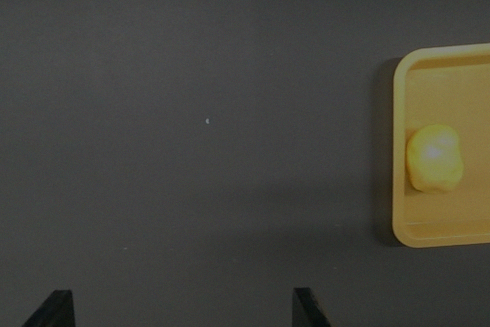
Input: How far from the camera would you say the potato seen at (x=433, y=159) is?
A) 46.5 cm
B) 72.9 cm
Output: A)
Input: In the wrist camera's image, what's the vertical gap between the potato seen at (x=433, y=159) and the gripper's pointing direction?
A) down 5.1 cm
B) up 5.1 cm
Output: B)
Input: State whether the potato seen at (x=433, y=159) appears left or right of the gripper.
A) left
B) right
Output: B)
